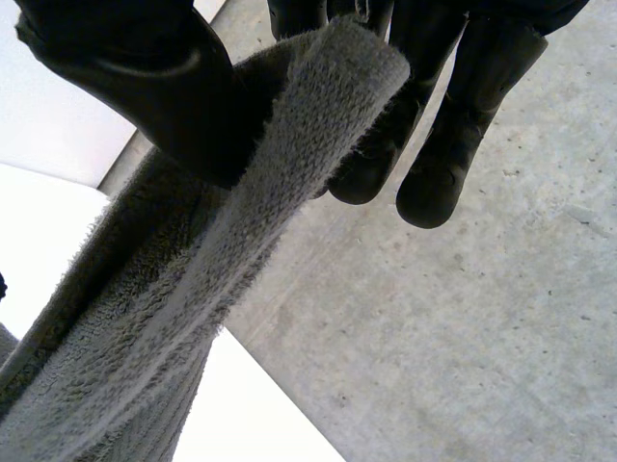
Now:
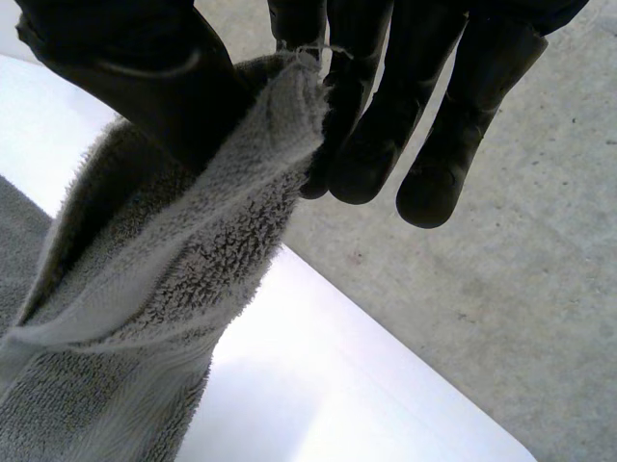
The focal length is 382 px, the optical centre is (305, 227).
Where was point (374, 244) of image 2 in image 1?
[359, 389]
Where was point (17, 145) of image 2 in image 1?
[24, 269]
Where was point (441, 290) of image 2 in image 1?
[424, 446]
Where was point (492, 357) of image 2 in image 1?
out of view
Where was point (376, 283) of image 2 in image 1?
[359, 430]
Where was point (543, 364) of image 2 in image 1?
out of view
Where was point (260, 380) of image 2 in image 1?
out of view
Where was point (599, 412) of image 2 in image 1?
out of view
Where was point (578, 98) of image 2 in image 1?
[553, 273]
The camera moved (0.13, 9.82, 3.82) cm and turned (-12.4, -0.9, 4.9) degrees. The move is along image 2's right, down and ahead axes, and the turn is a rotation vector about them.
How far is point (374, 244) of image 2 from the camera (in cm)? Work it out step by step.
Same point in image 1: (359, 389)
Lens distortion: small
With the camera's turn undone = (359, 389) rotated by (12.4, 0.9, -4.9) degrees = (371, 294)
Parallax in y = 294 - 244 = 50 px
Pixels from centre = 294 - 227 = 67 px
Depth = (focal length × move down - pixels from centre × move ahead) / parallax = (382 × 9.82 - 67 × 3.82) / 50 = (3751.24 - 255.94) / 50 = 3495.3 / 50 = 69.9 cm
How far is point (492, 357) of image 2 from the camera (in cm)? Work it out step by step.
Same point in image 1: out of view, so can't triangulate
Depth ≈ 62.9 cm
